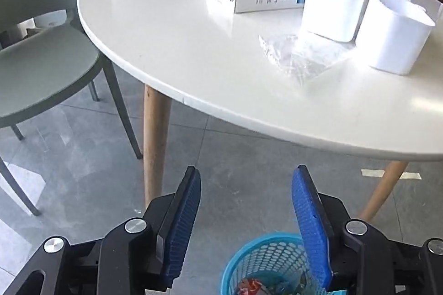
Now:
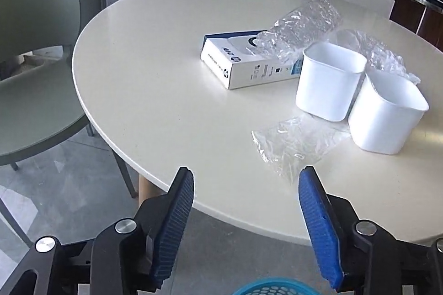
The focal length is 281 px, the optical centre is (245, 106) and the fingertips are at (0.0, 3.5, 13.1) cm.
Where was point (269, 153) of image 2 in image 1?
[277, 57]
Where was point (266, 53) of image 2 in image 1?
out of view
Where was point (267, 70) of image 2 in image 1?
out of view
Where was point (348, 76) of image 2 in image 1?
out of view
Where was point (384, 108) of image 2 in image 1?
[391, 21]
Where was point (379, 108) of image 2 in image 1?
[386, 22]
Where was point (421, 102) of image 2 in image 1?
[428, 18]
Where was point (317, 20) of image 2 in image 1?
out of view
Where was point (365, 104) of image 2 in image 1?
[372, 20]
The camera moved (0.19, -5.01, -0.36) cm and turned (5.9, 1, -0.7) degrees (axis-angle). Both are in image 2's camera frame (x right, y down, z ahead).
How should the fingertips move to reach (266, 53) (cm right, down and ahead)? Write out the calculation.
Same point in image 1: out of view, so can't triangulate
Depth: about 29.9 cm
Right of the camera: about 2.3 cm
Down from the camera: about -5.8 cm
From the fingertips = (right, down, depth) - fingertips = (2.3, -5.8, 29.9) - (0.0, 3.5, 13.1) = (2.3, -9.3, 16.8) cm
If I closed now, would that point be between the fingertips? no
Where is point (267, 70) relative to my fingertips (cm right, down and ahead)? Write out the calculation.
Same point in image 1: out of view, so can't triangulate
Depth: about 30.2 cm
Right of the camera = (x - centre x) * depth / focal length = (267 - 245) * 30.2 / 281 = 2.4 cm
Down from the camera = (y - centre y) * depth / focal length = (70 - 106) * 30.2 / 281 = -3.9 cm
From the fingertips = (right, down, depth) - fingertips = (2.4, -3.9, 30.2) - (0.0, 3.5, 13.1) = (2.4, -7.4, 17.1) cm
If I closed now, would that point be between the fingertips? no
